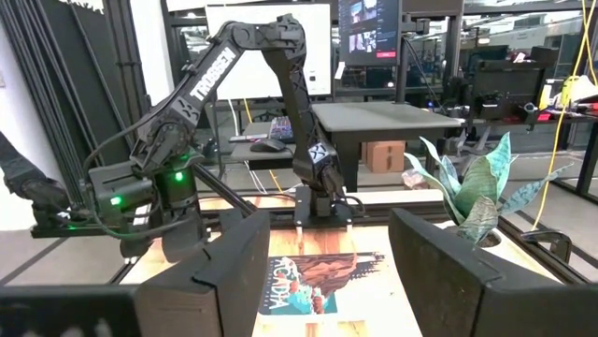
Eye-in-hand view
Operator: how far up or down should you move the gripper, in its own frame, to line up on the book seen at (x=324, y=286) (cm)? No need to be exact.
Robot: down: 28
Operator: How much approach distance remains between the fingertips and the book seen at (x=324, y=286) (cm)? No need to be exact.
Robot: 28
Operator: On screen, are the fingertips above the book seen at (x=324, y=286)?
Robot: yes
